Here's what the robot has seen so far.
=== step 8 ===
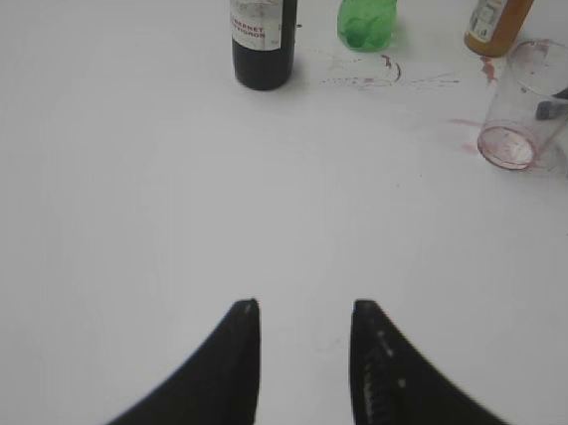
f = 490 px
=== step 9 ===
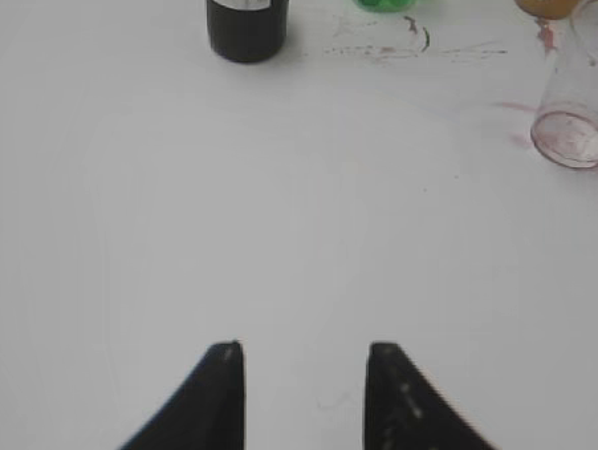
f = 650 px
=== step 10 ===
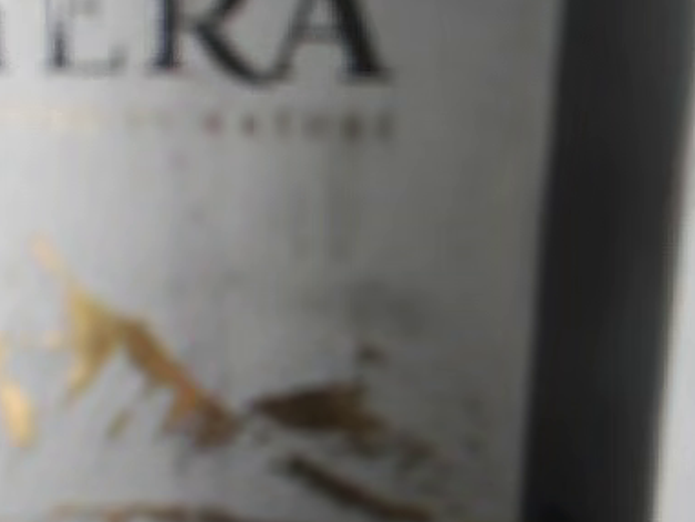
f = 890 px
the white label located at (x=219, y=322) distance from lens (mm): 59
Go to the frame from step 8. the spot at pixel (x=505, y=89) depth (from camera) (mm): 412
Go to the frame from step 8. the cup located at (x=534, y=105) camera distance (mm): 394
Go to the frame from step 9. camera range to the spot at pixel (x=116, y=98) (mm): 469
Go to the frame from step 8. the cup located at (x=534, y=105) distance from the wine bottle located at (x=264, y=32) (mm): 239
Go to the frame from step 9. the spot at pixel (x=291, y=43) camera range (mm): 525
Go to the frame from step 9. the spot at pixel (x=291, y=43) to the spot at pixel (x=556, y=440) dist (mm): 347
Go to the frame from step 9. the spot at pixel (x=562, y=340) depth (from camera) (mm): 372
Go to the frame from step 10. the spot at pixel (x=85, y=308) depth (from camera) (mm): 60
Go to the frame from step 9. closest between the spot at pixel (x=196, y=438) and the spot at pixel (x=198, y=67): spot at pixel (x=196, y=438)
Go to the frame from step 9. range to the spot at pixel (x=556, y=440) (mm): 335
